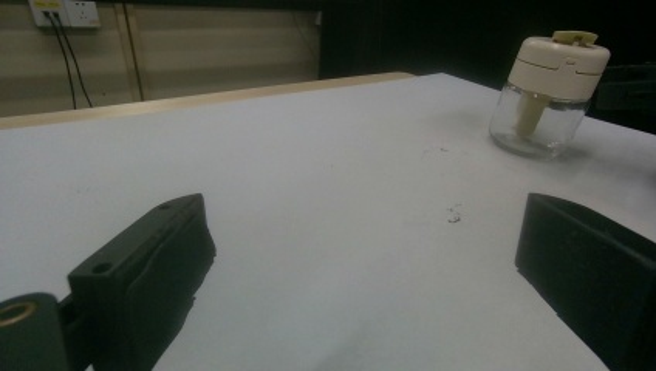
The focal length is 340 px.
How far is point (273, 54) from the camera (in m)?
1.654
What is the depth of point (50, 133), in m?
0.308
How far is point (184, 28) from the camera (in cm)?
135.2
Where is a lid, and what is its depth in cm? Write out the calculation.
Position in the image: (556, 71)
Endpoints: (551, 97), (568, 31)
Size in the image = √((568 - 551)² + (97 - 31)²) = 68 px
Actual size ≈ 6.6 cm
Depth = focal length × actual size / size in the image = 340 × 6.6 / 68 = 33.0 cm
